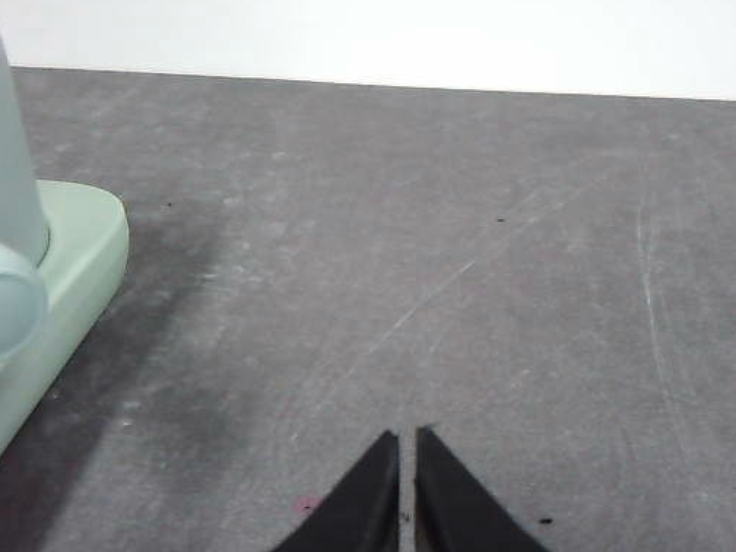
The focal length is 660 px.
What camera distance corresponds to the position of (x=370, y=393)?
0.299 m

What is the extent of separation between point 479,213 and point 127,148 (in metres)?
0.281

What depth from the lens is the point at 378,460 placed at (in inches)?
4.18

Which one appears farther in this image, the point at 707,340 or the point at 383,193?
the point at 383,193

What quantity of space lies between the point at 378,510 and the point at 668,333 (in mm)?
294

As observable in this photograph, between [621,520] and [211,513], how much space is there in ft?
0.501

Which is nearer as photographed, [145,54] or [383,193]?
[383,193]

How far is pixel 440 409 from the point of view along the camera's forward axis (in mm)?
291

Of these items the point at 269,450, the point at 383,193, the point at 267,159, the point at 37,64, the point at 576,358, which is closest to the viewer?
the point at 269,450

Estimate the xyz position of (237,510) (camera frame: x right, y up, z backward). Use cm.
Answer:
(-4.8, -8.7, -24.6)

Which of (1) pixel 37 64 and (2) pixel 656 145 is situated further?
(1) pixel 37 64

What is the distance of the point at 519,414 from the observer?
288 millimetres

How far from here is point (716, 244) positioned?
0.419 metres

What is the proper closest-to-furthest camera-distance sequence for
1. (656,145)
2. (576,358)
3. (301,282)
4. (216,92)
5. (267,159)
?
(576,358)
(301,282)
(267,159)
(656,145)
(216,92)

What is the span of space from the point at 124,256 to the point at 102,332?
0.131 ft

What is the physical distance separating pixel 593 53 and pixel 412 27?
0.182m

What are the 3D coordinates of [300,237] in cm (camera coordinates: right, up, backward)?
(-4.3, 2.4, -41.9)

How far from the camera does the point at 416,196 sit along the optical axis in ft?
1.545

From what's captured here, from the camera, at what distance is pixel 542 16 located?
643 mm

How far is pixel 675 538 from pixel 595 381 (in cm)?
8.5

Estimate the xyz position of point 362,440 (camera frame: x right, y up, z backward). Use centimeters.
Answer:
(-0.2, -6.9, -27.5)

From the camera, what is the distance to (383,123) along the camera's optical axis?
23.40 inches

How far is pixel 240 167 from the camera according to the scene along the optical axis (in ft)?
1.660
